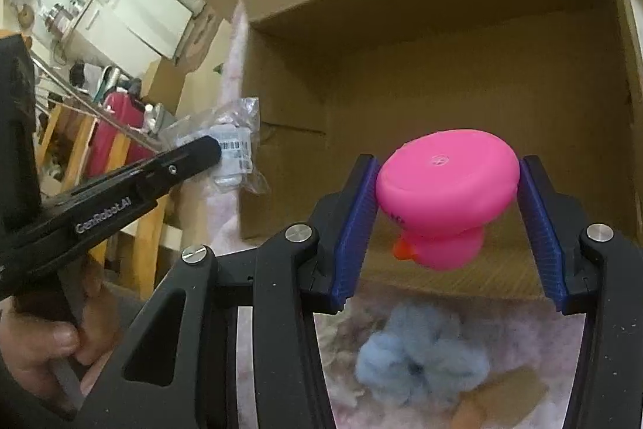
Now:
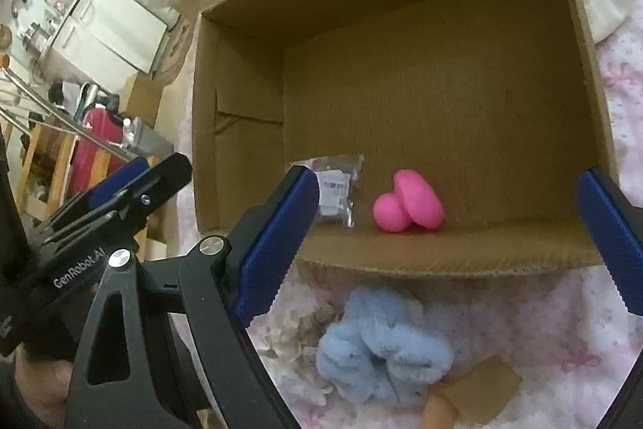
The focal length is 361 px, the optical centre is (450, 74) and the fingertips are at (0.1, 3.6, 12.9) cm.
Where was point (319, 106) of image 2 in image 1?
[365, 121]
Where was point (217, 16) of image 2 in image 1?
[266, 26]
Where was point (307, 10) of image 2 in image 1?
[357, 27]
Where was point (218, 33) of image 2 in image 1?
[265, 43]
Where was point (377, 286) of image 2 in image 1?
[421, 300]
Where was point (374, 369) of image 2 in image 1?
[411, 376]
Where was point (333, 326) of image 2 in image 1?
[376, 336]
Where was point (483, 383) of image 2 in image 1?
[513, 390]
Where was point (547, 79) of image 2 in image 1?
[591, 111]
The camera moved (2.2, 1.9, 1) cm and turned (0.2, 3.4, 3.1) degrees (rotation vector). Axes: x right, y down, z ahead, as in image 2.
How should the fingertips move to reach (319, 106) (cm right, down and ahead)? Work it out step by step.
Match in image 1: (365, 121)
Lens distortion: too large to triangulate
Estimated depth ≈ 31.2 cm
Right of the camera ≈ -11.9 cm
Down from the camera ≈ 2.9 cm
From the fingertips = (right, down, depth) - fingertips = (-11.9, 2.9, 31.2) - (0.1, 3.6, 12.9) = (-12.0, -0.7, 18.3) cm
Between the fingers? no
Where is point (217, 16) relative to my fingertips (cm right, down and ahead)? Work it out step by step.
Match in image 1: (266, 26)
Lens distortion: too large to triangulate
Estimated depth ≈ 25.9 cm
Right of the camera ≈ -19.9 cm
Down from the camera ≈ -4.9 cm
From the fingertips = (right, down, depth) - fingertips = (-19.9, -4.9, 25.9) - (0.1, 3.6, 12.9) = (-20.0, -8.5, 13.0) cm
Between the fingers? no
